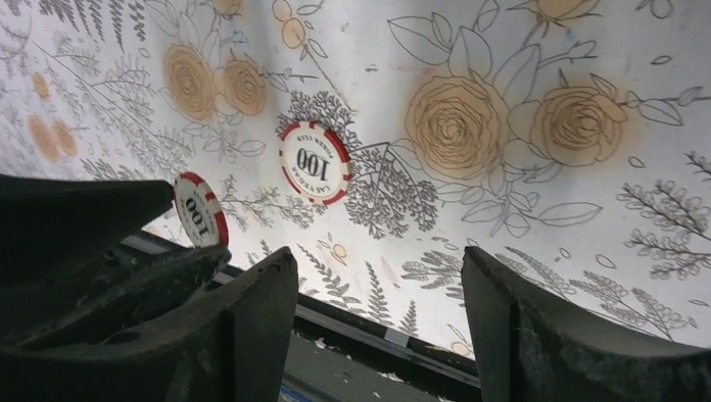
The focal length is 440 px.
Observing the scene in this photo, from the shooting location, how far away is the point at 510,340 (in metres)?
0.09

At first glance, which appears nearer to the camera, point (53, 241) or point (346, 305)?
point (53, 241)

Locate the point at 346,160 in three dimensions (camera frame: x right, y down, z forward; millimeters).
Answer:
(-3, -17, 190)

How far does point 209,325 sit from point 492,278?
2.61 inches

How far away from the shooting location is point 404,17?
0.498 ft

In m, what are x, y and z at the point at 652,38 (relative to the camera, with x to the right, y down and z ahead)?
(0.080, -0.044, 0.113)

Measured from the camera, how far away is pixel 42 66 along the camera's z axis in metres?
0.32

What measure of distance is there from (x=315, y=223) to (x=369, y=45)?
3.70 inches

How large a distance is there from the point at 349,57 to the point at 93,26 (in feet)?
0.59

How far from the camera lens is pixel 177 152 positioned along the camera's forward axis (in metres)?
0.27

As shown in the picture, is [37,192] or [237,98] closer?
[37,192]

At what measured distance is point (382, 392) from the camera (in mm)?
248

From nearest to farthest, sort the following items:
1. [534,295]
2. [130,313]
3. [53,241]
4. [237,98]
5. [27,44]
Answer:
1. [534,295]
2. [130,313]
3. [53,241]
4. [237,98]
5. [27,44]

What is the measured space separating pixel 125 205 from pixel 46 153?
0.825 ft

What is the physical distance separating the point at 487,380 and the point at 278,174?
14.6 cm

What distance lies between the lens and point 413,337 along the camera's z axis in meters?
0.22

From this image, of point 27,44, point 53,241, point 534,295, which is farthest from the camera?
point 27,44

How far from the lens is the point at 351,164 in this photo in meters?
0.19

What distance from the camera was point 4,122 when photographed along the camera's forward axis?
0.40m

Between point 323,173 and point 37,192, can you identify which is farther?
point 323,173

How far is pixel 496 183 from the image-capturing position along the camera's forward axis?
0.514 ft

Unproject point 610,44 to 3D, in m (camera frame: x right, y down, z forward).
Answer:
(0.072, -0.044, 0.119)
